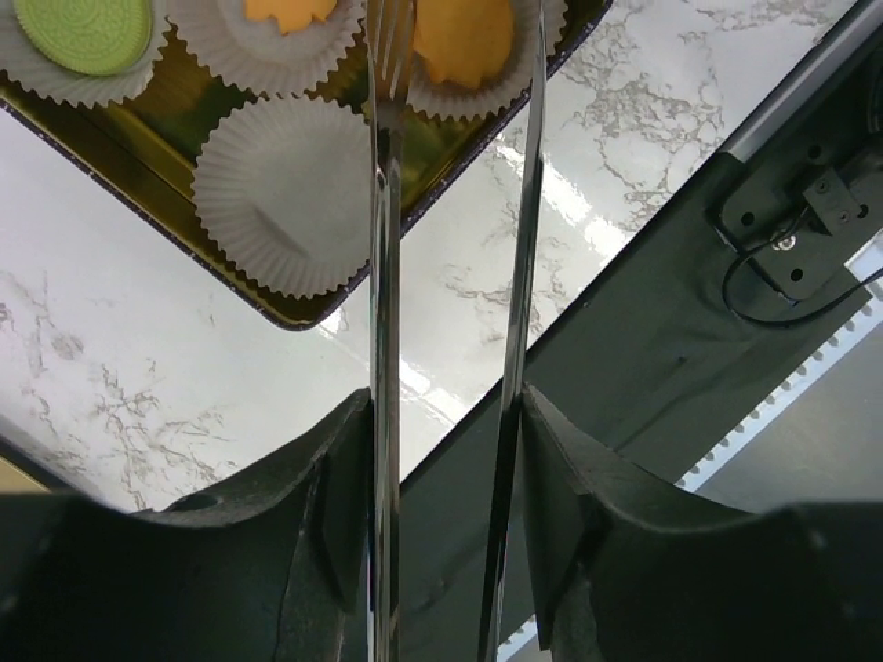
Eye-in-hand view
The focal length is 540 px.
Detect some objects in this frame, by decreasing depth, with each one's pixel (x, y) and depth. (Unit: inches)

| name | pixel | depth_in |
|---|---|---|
| white paper cupcake liner | [282, 185] | 8.5 |
| dark baking tray | [144, 149] | 8.2 |
| orange flower-shaped mooncake | [465, 43] | 8.0 |
| white paper cupcake liner | [450, 101] | 8.0 |
| green round mooncake | [87, 37] | 7.8 |
| white paper cupcake liner | [254, 55] | 7.7 |
| white paper cupcake liner | [24, 64] | 7.5 |

